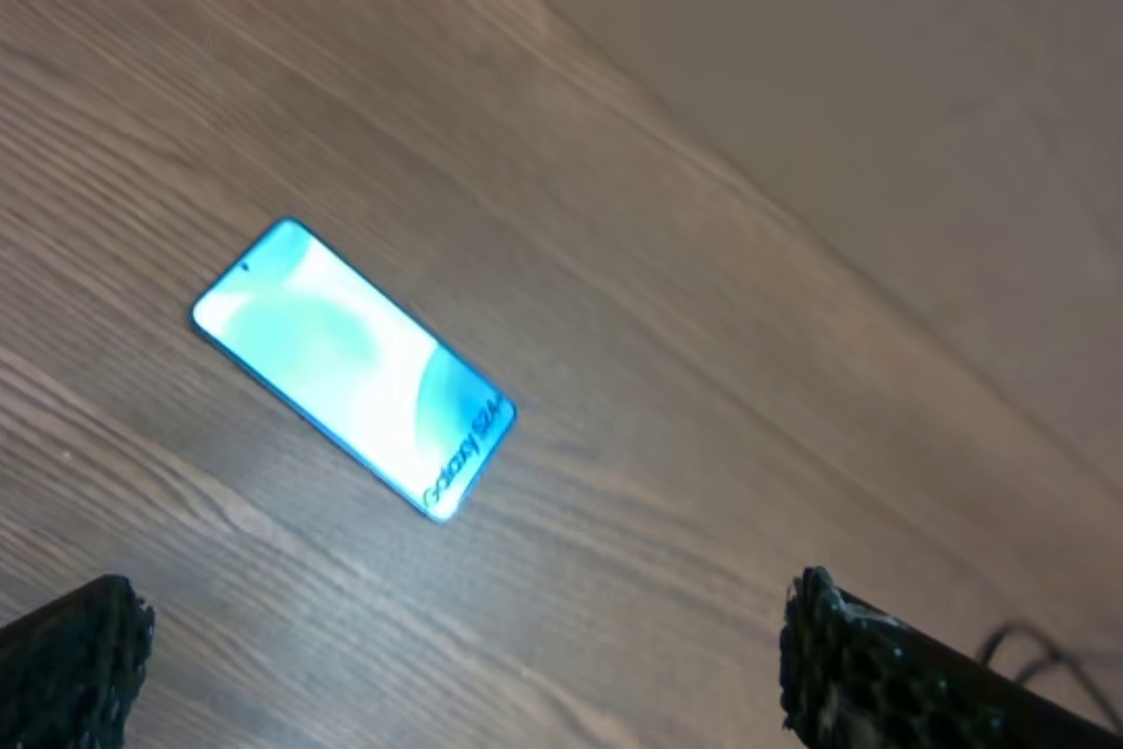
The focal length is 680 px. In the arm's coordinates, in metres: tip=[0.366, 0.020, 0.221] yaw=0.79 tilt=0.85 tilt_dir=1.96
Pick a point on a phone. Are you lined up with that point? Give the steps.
Phone: pixel (294, 315)
Going straight down, the gripper lands at: (257, 595)
Offset right in the picture ≈ 0.004 m
Offset up in the picture ≈ 0.132 m
Picture right, in the arm's axes = (cos(yaw), sin(yaw)) = (cos(0.79), sin(0.79)) = (0.704, 0.710)
Picture up, in the arm's axes = (-sin(yaw), cos(yaw)) = (-0.710, 0.704)
Move = offset right × picture right + offset up × picture up = 0.004 × (0.704, 0.710) + 0.132 × (-0.710, 0.704) = (-0.091, 0.096) m
Goal = tip + move = (0.366, 0.020) + (-0.091, 0.096) = (0.275, 0.116) m
Length of the move = √((-0.091)² + 0.096²) = 0.132 m
Lined up (within 0.02 m)? 0.132 ≥ 0.02, so no
